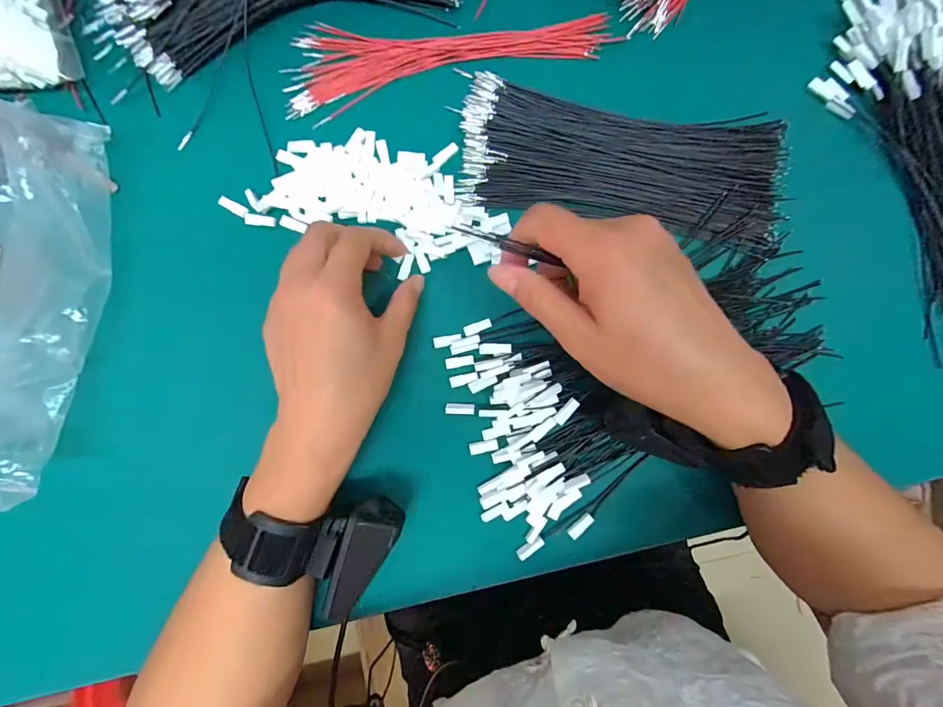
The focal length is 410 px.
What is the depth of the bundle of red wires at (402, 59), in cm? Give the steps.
Edge pixels: (302, 51), (620, 40)
True size ~ 22.9 cm
Apparent size = sqrt((620 - 302)**2 + (51 - 40)**2) = 318 px
Distance from the camera = focal length * true size / apparent size = 410 * 22.9 / 318 = 29.5 cm
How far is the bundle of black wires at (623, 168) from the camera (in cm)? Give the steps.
Edge pixels: (462, 133), (778, 184)
True size ~ 22.4 cm
Apparent size = sqrt((778 - 462)**2 + (184 - 133)**2) = 320 px
Distance from the camera = focal length * true size / apparent size = 410 * 22.4 / 320 = 28.7 cm
